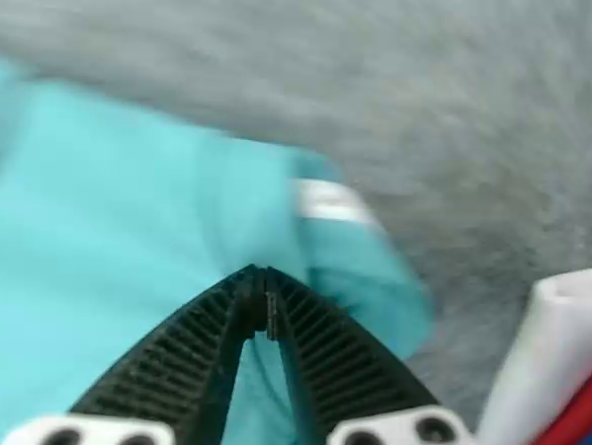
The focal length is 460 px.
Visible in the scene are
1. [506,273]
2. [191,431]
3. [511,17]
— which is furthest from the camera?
[506,273]

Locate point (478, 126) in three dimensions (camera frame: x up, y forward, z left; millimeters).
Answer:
(24, 117, -46)

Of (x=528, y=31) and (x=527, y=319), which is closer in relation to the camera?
(x=528, y=31)

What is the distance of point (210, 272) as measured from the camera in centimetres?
12.9

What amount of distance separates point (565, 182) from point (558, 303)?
0.104 ft

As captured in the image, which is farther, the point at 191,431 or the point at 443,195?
the point at 443,195

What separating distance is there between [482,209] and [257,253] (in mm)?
62

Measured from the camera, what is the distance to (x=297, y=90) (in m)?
0.116

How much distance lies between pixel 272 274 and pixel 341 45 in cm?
6.1

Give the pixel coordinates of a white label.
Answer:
(325,199)

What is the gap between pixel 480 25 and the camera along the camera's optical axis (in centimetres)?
10.9

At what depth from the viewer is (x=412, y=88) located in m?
0.114

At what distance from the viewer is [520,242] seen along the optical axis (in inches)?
5.01

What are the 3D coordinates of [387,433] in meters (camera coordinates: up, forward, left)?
(-0.034, 0.074, -0.015)

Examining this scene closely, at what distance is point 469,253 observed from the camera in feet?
0.423

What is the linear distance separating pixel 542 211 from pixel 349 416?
8.0 centimetres

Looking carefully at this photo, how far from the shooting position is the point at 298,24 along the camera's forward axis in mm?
110

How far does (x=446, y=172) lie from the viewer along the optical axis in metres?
0.121
